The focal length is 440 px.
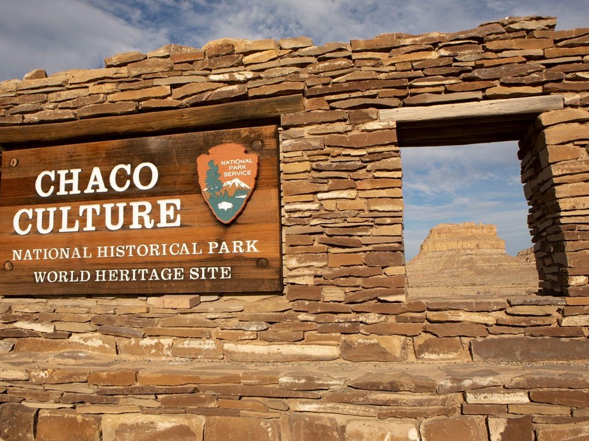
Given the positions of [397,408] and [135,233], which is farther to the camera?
[135,233]

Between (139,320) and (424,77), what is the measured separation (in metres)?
3.53

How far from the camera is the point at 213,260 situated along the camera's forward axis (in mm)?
4155

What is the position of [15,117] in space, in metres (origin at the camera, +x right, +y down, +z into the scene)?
(-3.02, -1.11, 4.67)

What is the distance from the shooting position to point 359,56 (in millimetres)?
4207

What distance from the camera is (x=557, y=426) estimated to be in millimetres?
3252

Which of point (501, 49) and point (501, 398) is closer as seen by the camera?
point (501, 398)

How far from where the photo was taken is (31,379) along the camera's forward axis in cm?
389

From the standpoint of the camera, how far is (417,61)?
415cm

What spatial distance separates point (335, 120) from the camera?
415 centimetres

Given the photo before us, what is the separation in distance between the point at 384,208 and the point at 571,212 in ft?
5.13

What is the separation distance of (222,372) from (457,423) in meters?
1.87

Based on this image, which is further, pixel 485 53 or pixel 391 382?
pixel 485 53

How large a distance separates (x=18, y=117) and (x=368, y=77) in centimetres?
372

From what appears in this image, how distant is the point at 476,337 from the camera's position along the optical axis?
3.76 meters

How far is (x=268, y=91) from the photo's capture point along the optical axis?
4.25 metres

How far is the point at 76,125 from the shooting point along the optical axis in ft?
14.9

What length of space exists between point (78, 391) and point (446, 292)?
44.5 ft

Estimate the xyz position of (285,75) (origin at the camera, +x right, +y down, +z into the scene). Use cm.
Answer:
(-9, -141, 428)

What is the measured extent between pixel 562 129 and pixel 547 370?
204 cm

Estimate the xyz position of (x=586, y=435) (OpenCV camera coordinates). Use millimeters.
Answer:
(2098, 1548, 3208)
